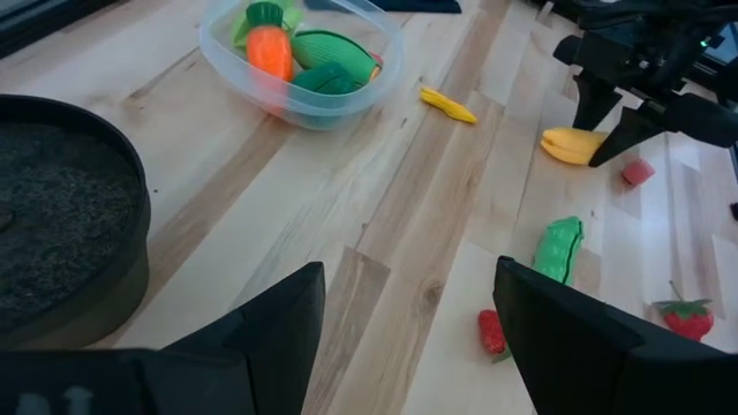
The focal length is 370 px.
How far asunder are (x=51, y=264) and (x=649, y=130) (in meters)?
0.461

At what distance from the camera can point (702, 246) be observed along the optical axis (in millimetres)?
398

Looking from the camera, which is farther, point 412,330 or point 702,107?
point 702,107

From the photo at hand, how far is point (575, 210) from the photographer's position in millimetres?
378

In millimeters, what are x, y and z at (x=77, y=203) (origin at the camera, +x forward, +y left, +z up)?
(176, 140, 4)

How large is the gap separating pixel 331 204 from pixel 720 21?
35.6 centimetres

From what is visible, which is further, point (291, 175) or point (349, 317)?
point (291, 175)

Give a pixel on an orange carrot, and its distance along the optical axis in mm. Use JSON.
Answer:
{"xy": [270, 48], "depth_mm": 319}

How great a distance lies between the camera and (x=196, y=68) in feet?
1.147

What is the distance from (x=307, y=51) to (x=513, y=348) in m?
0.329

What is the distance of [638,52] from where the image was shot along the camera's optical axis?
0.320 meters

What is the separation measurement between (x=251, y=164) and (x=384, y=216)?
0.119 metres

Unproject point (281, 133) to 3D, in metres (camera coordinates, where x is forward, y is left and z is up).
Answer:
(0.336, 0.082, 0.070)

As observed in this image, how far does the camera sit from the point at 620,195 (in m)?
0.409

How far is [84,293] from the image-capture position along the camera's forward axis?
14.7 cm

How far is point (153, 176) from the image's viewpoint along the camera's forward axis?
0.927ft

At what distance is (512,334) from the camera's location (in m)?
0.094

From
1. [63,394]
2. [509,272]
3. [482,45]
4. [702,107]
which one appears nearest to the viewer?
[63,394]
